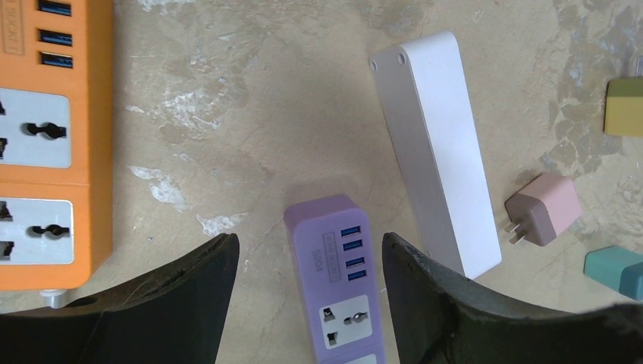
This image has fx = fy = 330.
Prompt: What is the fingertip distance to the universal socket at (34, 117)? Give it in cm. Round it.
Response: 14 cm

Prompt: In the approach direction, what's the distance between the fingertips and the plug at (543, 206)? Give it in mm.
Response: 71 mm

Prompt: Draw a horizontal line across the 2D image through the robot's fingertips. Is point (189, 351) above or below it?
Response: Below

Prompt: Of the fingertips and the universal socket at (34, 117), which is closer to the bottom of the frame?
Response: The fingertips

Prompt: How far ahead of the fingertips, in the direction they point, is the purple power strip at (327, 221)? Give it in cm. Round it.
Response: 3 cm

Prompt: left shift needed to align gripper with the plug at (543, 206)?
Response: Nope

